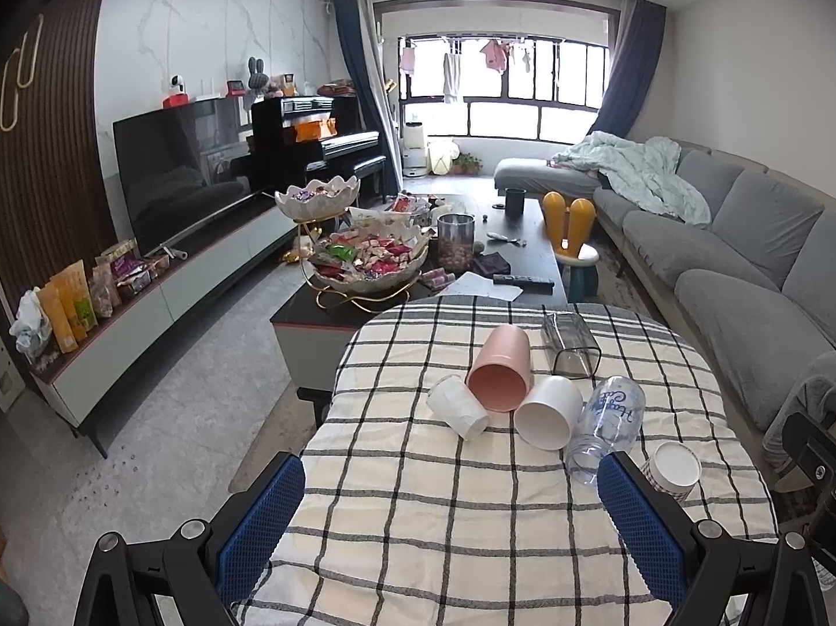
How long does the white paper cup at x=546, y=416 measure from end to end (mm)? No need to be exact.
~85 mm
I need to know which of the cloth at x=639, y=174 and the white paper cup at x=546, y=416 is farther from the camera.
The cloth
